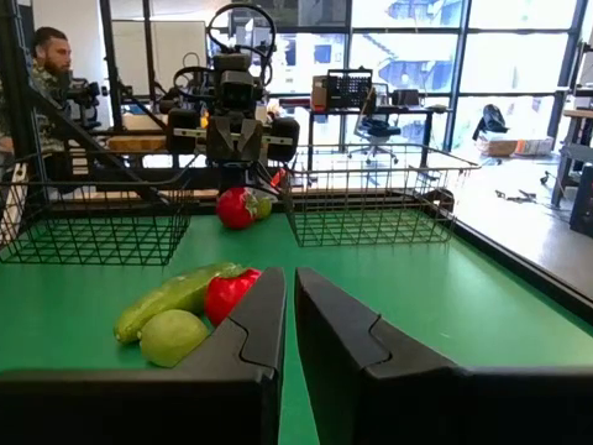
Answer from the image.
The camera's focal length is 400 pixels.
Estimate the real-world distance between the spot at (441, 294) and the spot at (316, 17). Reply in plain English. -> The straight-line distance between the spot at (441, 294) and the spot at (316, 17) is 146.3 inches.
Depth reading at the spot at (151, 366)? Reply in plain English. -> The photo places the spot at (151, 366) at a depth of 14.0 inches.
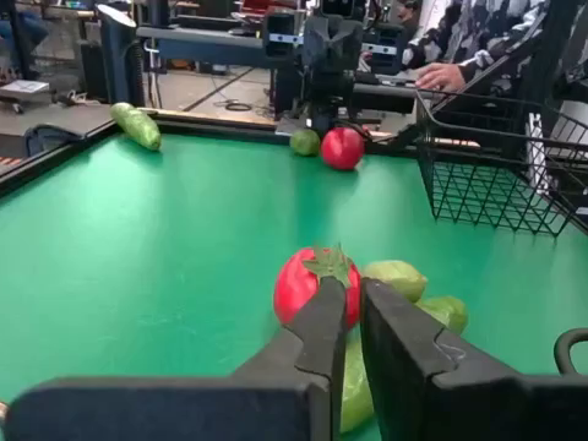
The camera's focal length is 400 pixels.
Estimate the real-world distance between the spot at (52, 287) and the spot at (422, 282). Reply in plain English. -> The straight-line distance between the spot at (52, 287) and the spot at (422, 282) is 12.0 inches.
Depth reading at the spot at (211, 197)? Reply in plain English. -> The photo places the spot at (211, 197) at a depth of 21.0 inches.
